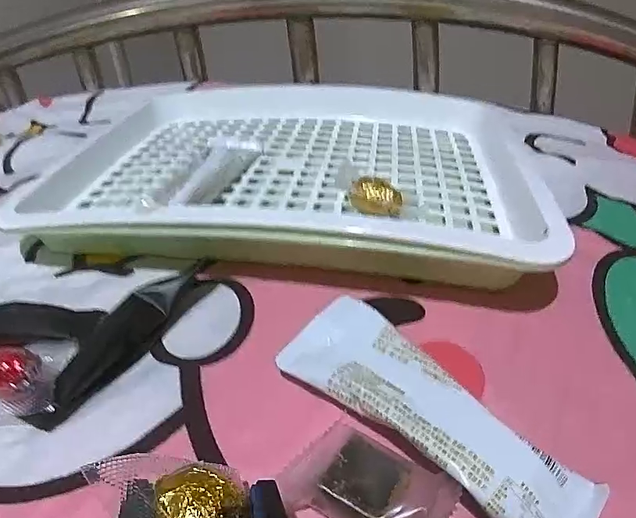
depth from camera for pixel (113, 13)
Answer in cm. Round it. 50cm
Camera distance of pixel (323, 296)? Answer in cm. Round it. 22cm
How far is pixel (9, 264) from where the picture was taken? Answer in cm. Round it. 26cm
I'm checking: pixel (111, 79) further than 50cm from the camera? yes
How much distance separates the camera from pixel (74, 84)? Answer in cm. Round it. 60cm
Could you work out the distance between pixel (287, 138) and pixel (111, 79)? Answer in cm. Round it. 89cm
